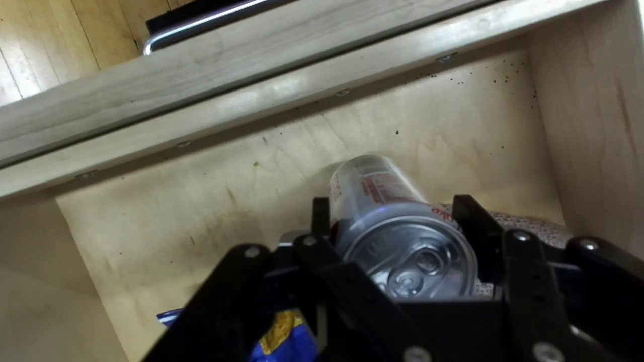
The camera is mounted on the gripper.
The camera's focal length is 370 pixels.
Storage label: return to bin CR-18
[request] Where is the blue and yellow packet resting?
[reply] In the wooden drawer
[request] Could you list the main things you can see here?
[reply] A can, a blue and yellow packet, a patterned item, a wooden drawer and a black gripper
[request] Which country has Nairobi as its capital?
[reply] Kenya
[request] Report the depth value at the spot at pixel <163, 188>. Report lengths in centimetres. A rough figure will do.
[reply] 27cm from the camera.
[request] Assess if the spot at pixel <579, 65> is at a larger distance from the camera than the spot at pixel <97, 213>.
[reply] no
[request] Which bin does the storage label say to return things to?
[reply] CR-18
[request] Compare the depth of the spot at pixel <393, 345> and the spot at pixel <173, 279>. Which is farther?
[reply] The spot at pixel <173, 279>, I'd say.
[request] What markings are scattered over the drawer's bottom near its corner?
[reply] Small dark specks
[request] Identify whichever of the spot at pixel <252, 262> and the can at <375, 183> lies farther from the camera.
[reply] The can at <375, 183>, it's more distant.
